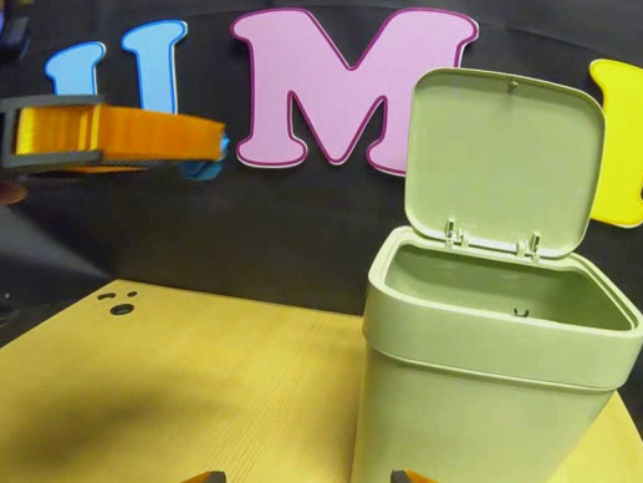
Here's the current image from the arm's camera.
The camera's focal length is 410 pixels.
Query: Q: distance between point 175,345 and point 243,469? Measure in mm.
Result: 312
Query: Depth ordering question: point 351,366 in front of point 485,416 relative to the camera?
Result: No
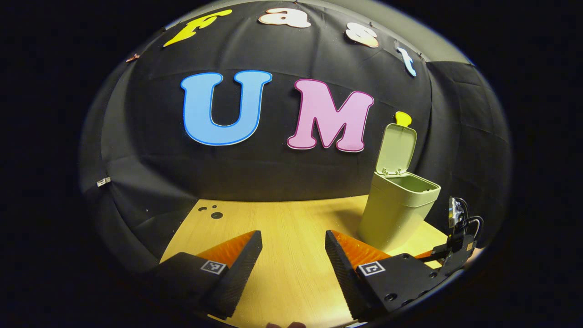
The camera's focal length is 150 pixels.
Query: Q: distance between the open bin @ 396,210 and point 408,115? Measure in mm.
Result: 653
Query: Depth ordering question: point 231,226 in front of the open bin @ 396,210 relative to the camera?
Result: No
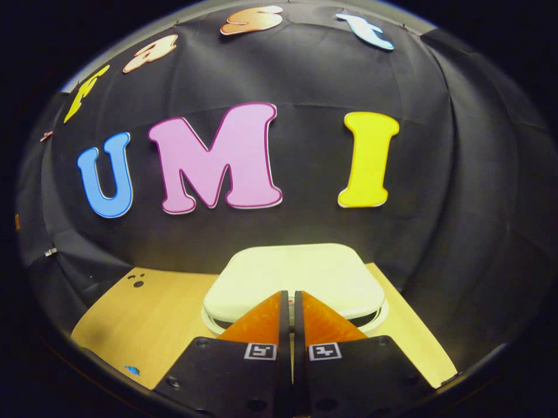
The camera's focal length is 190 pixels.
Query: Q: distance between point 280,299 and point 421,112? Measure in mm.
Result: 622
Query: Depth ordering question: point 275,285 in front of point 421,112 relative to the camera?
Result: Yes
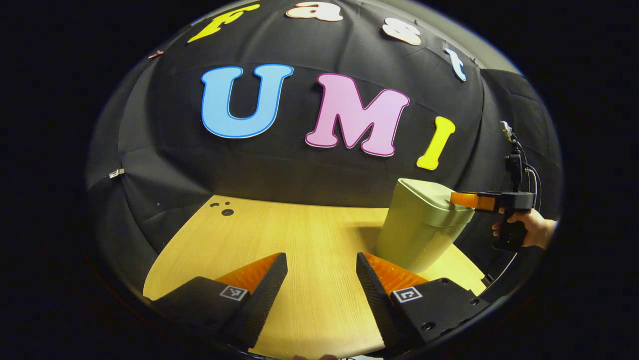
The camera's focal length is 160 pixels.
Query: Q: distance between the pale green bin @ 419,230 and the wooden table @ 299,235? Measure in mm.
Result: 376
Query: Depth ordering question: the wooden table @ 299,235 in front of the pale green bin @ 419,230 relative to the camera?
Result: No
